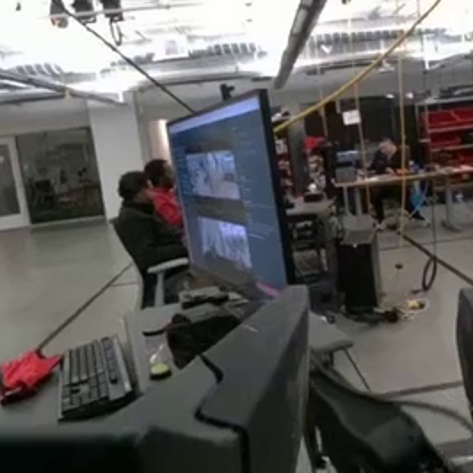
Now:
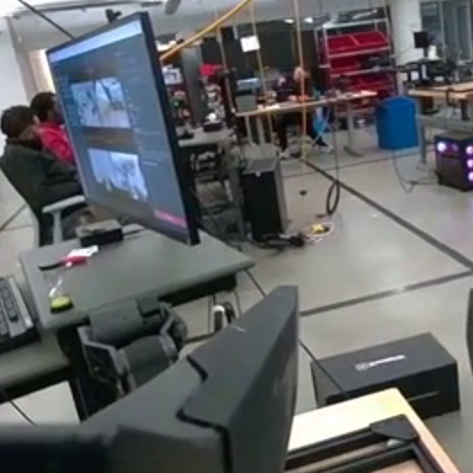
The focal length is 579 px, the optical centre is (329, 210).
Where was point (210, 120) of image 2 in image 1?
[311, 190]
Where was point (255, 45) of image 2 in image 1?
[356, 119]
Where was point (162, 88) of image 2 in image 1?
[274, 162]
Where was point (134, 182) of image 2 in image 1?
[239, 252]
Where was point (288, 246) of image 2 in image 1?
[382, 320]
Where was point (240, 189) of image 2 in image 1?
[336, 259]
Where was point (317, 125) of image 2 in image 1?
[415, 198]
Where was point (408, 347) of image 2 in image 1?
out of view
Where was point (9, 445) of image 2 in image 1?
on the gripper
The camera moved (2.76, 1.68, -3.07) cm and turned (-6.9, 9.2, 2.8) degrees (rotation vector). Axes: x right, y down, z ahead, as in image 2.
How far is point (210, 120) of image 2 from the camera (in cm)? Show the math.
In image 1: (311, 190)
Lens distortion: small
Corrected for the turn = (311, 190) rotated by (6.9, -9.2, -2.8) degrees = (213, 122)
Shift in x = 213 - 210 = 3 px, too small to triangulate
Depth ≈ 355.9 cm
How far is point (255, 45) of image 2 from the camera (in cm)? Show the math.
In image 1: (356, 119)
Lens distortion: small
Corrected for the turn = (356, 119) rotated by (6.9, -9.2, -2.8) degrees = (256, 46)
Shift in x = 256 - 255 = 1 px, too small to triangulate
Depth ≈ 562.9 cm
